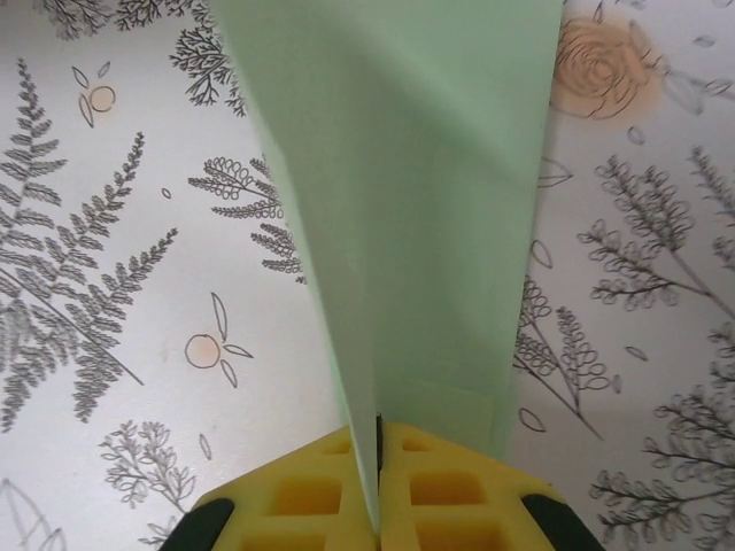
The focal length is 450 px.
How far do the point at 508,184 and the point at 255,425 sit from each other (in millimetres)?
80

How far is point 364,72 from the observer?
0.111m

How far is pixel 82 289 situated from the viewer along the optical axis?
11.0 centimetres

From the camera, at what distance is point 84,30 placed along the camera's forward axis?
0.122 meters

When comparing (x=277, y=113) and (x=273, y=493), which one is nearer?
(x=273, y=493)

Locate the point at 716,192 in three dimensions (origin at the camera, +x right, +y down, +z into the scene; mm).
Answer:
(79, -19, 101)

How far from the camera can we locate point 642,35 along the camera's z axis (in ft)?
0.358

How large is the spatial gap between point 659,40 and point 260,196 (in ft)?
0.345

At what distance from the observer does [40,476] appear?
0.103 meters

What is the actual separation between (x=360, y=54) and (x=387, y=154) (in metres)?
0.027

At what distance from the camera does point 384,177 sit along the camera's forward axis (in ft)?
0.353

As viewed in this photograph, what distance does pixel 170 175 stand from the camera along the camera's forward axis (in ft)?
0.371

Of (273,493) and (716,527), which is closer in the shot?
(273,493)

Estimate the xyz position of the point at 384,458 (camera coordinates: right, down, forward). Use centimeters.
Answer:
(0.2, 3.0, 7.4)

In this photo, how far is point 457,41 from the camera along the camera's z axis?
0.110m

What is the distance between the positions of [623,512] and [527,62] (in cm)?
10.4

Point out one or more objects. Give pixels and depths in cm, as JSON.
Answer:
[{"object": "bench", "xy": [105, 379], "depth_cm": 10.6}]
